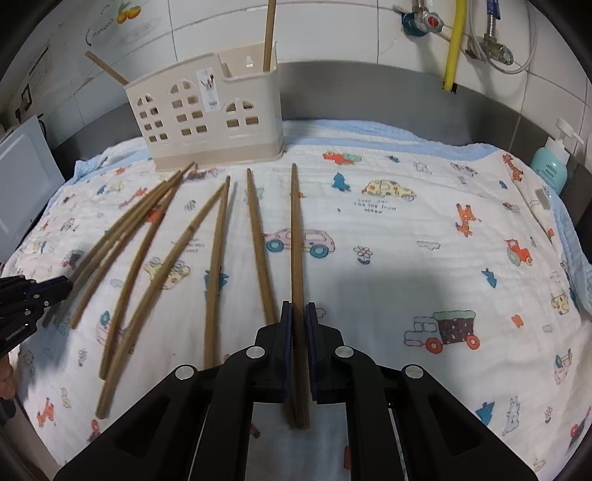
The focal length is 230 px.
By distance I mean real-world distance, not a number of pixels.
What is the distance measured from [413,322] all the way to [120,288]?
8.81 inches

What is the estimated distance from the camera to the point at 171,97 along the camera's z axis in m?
0.185

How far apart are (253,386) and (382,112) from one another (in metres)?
0.380

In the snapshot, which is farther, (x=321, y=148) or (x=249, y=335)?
(x=321, y=148)

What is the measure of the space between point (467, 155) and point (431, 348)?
1.040 ft

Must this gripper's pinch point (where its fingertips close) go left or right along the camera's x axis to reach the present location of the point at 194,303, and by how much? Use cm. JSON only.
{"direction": "left", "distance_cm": 6.8}

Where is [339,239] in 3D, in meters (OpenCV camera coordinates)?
(0.033, -0.009, 0.168)

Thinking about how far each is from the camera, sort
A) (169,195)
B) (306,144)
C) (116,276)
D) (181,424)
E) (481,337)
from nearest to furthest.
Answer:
(181,424)
(481,337)
(116,276)
(169,195)
(306,144)

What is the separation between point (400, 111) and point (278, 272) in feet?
1.064

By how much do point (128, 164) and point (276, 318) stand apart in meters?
0.405

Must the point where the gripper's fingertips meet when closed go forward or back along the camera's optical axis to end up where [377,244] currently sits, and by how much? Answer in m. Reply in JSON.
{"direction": "forward", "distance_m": 0.034}

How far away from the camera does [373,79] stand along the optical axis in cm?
25.3

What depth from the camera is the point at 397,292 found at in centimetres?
13.7

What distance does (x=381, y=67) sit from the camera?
0.237 meters

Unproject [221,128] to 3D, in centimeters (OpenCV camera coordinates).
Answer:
(-8.4, -13.9, 22.1)

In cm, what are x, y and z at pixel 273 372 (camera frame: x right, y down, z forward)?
(-0.7, 3.9, 6.7)

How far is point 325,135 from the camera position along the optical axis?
0.959 ft

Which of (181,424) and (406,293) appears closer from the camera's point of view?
(181,424)

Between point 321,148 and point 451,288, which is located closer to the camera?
point 451,288

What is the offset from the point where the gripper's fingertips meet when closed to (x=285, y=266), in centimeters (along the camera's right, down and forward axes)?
(-0.8, -2.6, 2.7)

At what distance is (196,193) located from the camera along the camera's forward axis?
0.725ft

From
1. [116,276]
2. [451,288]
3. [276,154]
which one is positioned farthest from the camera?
[276,154]

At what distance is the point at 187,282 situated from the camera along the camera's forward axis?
5.89 inches

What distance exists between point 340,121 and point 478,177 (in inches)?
8.82

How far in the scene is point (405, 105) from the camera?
275 mm

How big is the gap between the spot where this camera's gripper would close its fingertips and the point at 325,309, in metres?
0.018

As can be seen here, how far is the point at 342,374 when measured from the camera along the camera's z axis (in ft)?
0.218
